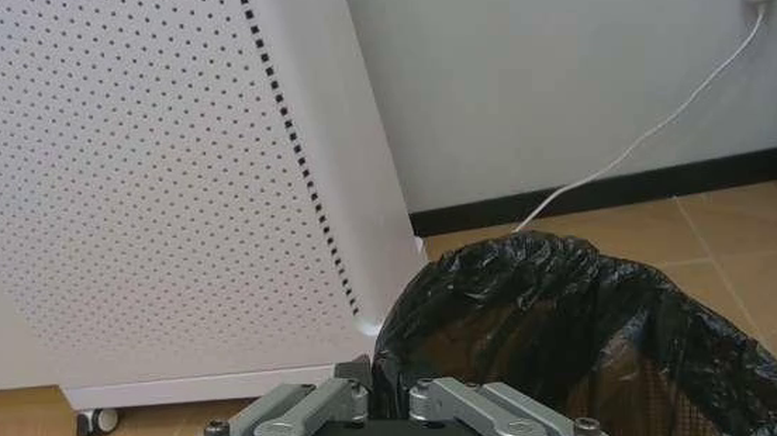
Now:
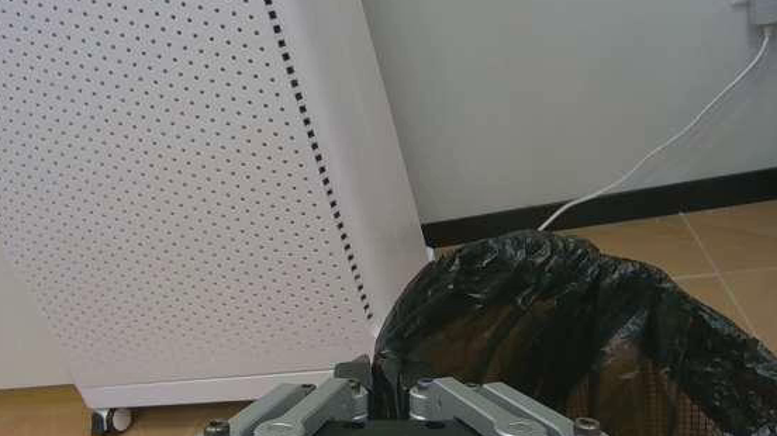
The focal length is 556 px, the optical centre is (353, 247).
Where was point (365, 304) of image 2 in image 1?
[350, 298]
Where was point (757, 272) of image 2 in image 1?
[752, 256]
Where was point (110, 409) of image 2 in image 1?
[95, 410]
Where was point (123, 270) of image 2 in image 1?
[101, 269]
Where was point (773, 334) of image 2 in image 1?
[768, 320]
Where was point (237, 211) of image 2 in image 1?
[215, 206]
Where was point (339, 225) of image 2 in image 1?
[322, 218]
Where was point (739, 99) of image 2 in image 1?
[732, 79]
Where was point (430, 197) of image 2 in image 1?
[418, 187]
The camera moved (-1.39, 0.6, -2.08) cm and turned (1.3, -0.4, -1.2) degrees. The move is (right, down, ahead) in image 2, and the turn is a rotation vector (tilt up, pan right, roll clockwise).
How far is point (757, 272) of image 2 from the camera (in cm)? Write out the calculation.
Same point in image 1: (752, 256)
Lens distortion: small
Without the rotation = (752, 256) rotated by (-1.3, 0.4, 1.2) degrees = (758, 277)
Parallax in y = 277 - 272 = 5 px, too small to triangulate
Estimated depth ≈ 81.3 cm
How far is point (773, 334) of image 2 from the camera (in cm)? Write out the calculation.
Same point in image 1: (768, 320)
Lens distortion: small
Without the rotation = (768, 320) rotated by (-1.3, 0.4, 1.2) degrees = (774, 342)
Parallax in y = 342 - 334 = 8 px, too small to triangulate
Estimated depth ≈ 69.4 cm
